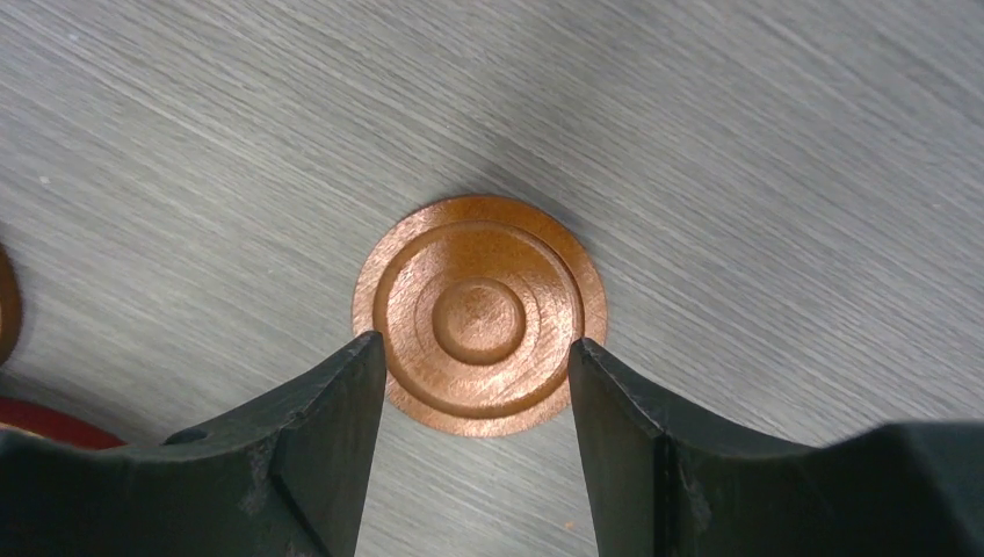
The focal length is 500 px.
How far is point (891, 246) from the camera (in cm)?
20.7
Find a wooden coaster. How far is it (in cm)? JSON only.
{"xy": [479, 293], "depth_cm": 21.5}
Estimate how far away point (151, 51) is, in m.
0.201
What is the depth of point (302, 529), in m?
0.083
